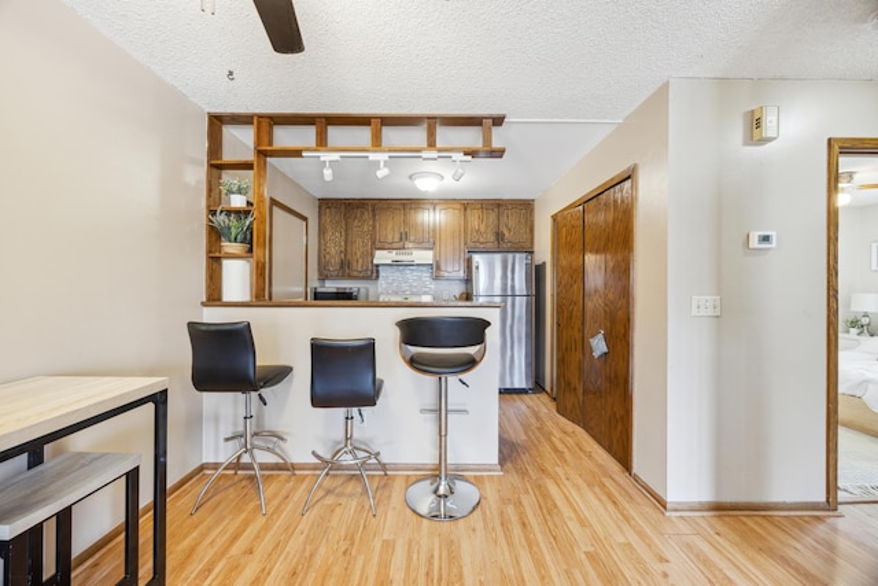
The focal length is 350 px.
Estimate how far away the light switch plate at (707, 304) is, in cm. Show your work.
Endpoints: (691, 306), (721, 306)
Actual span: about 16.6 cm
Span in the image = 721 - 691 = 30 px
Depth = focal length * actual span / span in the image = 350 * 16.6 / 30 = 193.7 cm
